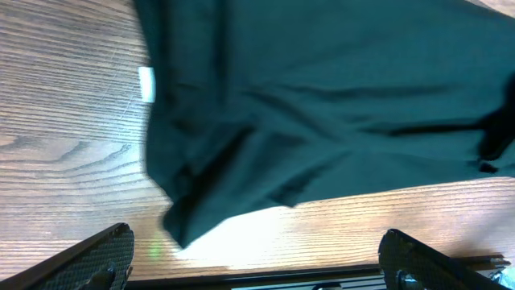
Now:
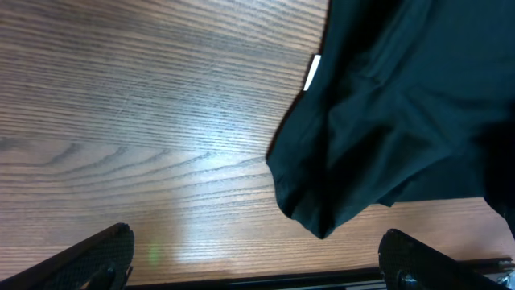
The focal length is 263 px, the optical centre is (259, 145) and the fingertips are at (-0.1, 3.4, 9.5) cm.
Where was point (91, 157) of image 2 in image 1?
[97, 154]
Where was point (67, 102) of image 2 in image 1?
[76, 103]
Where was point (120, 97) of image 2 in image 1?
[125, 98]
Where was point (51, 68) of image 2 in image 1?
[63, 73]
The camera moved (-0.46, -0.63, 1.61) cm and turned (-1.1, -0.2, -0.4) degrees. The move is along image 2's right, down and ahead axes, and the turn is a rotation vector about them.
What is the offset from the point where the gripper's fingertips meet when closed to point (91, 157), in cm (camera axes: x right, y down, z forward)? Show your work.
Same point in image 1: (97, 154)
Lens distortion: small
With the camera's turn undone = (97, 154) rotated by (1.1, 0.2, 0.4) degrees = (98, 148)
Shift in y = 148 - 157 = -9 px, too small to triangulate
Estimated depth ≈ 19.2 cm
Right of the camera = (x - centre x) · depth / focal length = (91 - 259) · 19.2 / 263 = -12.3 cm
Down from the camera = (y - centre y) · depth / focal length = (157 - 145) · 19.2 / 263 = 0.9 cm
Offset = (right, down, depth) - fingertips = (-12.3, 0.9, 19.2) - (-0.1, 3.4, 9.5) = (-12.2, -2.5, 9.7) cm
Between the fingers? no
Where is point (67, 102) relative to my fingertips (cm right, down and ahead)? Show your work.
Same point in image 1: (76, 103)
Lens distortion: small
With the camera's turn undone = (76, 103) rotated by (1.1, 0.2, 0.4) degrees = (77, 97)
Shift in x = 77 - 67 = 10 px
Pixels from centre = 77 - 259 = -182 px
Depth = (focal length · move right - pixels from centre · move ahead) / shift = (263 · (-0.46) - (-182) · 1.61) / 10 = (-120.98 - (-293.02)) / 10 = 172.04 / 10 = 17.2 cm
Right of the camera ≈ -12.7 cm
Down from the camera ≈ -2.9 cm
Offset = (right, down, depth) - fingertips = (-12.7, -2.9, 17.2) - (-0.1, 3.4, 9.5) = (-12.6, -6.3, 7.7) cm
Between the fingers? no
